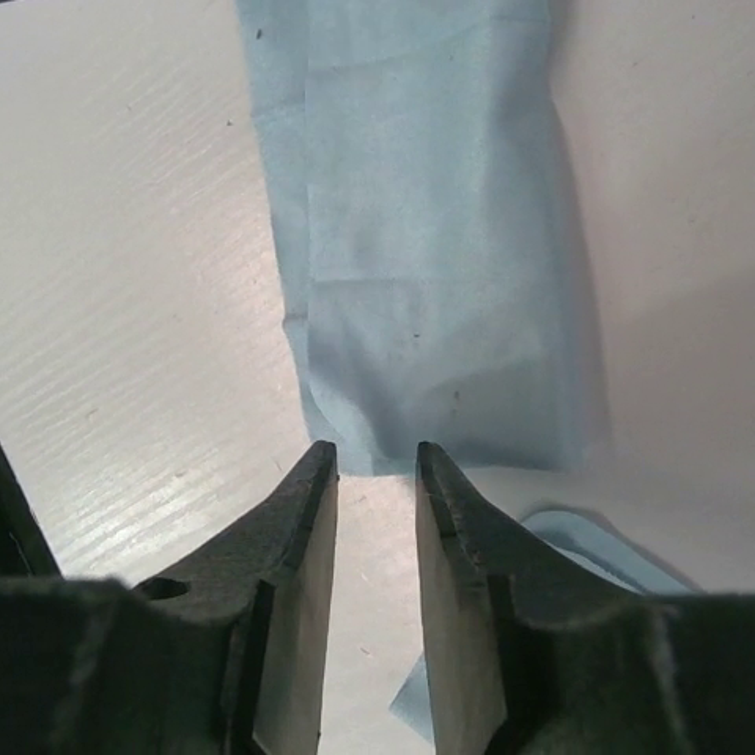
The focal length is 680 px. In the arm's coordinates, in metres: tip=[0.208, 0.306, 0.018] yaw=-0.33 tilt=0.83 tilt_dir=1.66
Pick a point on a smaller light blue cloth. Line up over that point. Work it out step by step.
Smaller light blue cloth: pixel (579, 538)
Where the gripper would land: (392, 445)
Gap right in the image ≈ 0.043 m
Gap up in the image ≈ -0.017 m
Image right, in the arm's axes = (cos(yaw), sin(yaw)) = (cos(-0.33), sin(-0.33)) = (0.946, -0.324)
Image up, in the arm's axes = (-sin(yaw), cos(yaw)) = (0.324, 0.946)
Move = gap right × image right + gap up × image up = 0.043 × (0.946, -0.324) + (-0.017) × (0.324, 0.946) = (0.035, -0.030) m
Target = tip + move = (0.208, 0.306) + (0.035, -0.030) = (0.243, 0.276) m
Length of the move = √(0.035² + (-0.030)²) = 0.046 m
Lined up before moving (within 0.02 m)? 0.046 ≥ 0.02, so no
